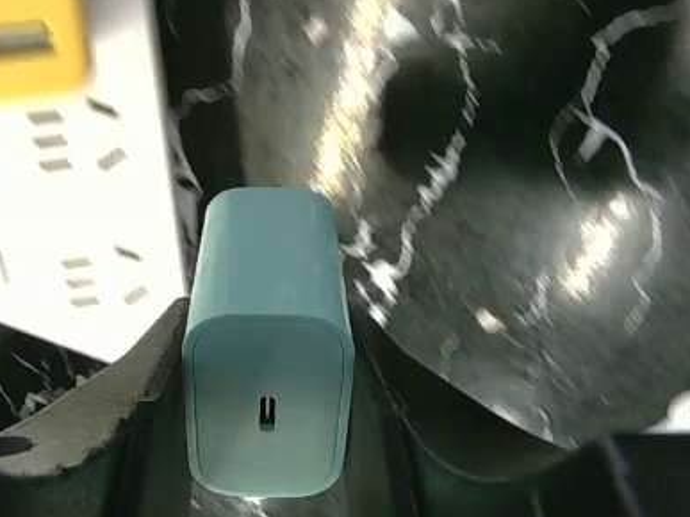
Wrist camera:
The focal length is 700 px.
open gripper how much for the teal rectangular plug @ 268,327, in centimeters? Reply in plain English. The teal rectangular plug @ 268,327 has a width of 2.7 cm.
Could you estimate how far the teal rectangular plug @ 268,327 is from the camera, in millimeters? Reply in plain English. Measured from the camera, the teal rectangular plug @ 268,327 is 110 mm away.
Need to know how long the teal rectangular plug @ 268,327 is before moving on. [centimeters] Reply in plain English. The longest side of the teal rectangular plug @ 268,327 is approximately 5.8 cm.
